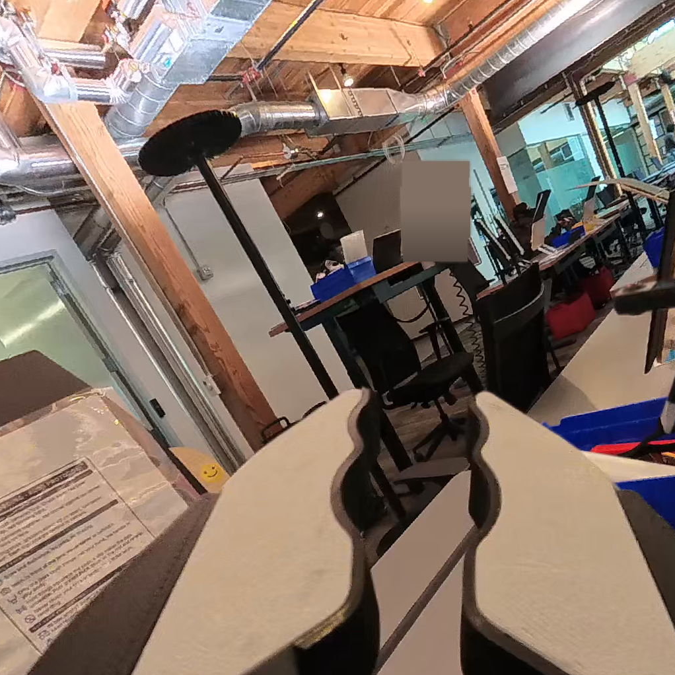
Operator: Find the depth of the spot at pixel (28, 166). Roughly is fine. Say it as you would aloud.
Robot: Three hundred thirty centimetres
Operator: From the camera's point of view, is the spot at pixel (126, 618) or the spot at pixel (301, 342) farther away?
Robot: The spot at pixel (301, 342)
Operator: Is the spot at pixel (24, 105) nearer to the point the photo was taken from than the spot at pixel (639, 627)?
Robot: No
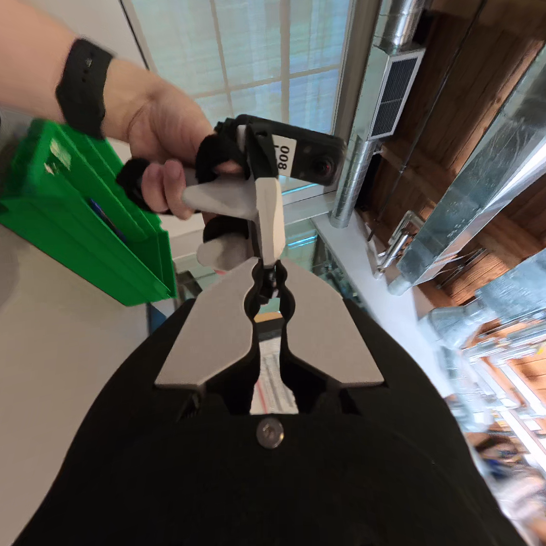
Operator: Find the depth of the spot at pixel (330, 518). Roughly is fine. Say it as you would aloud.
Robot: Four centimetres
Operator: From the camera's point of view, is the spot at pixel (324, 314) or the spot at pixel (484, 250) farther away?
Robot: The spot at pixel (484, 250)
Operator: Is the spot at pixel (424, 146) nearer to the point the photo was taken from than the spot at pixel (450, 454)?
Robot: No
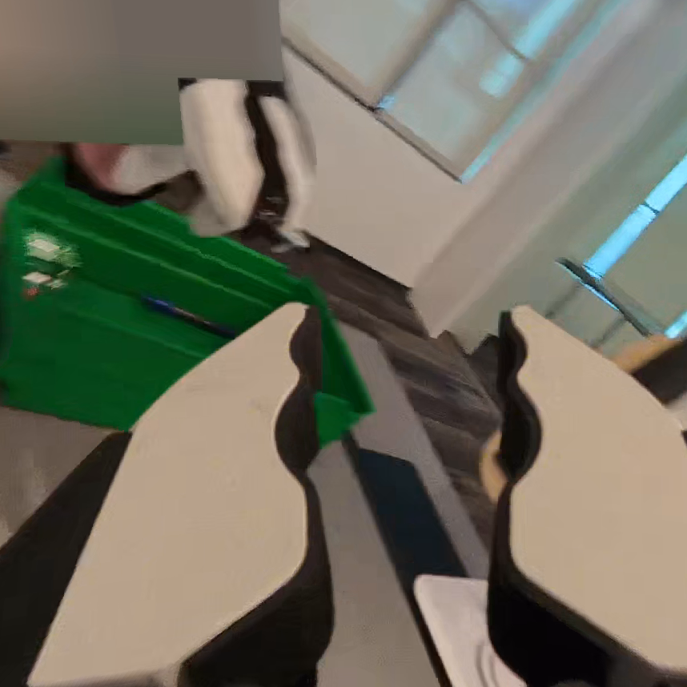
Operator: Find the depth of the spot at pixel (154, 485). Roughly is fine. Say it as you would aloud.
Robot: Nine centimetres
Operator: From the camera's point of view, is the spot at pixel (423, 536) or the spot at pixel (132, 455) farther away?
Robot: The spot at pixel (423, 536)
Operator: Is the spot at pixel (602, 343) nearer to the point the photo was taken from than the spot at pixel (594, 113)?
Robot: No
